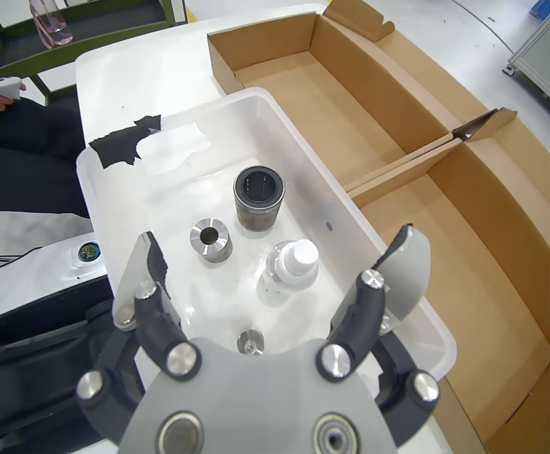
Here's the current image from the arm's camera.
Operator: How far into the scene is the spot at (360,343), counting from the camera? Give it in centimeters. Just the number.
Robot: 6.6
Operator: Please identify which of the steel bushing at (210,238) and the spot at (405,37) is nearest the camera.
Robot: steel bushing at (210,238)
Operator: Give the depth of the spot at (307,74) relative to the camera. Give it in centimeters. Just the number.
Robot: 37.2
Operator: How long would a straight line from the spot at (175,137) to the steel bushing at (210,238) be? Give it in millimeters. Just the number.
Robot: 111
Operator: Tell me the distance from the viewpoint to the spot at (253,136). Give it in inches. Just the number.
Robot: 10.5
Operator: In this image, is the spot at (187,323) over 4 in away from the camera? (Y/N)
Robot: Y.
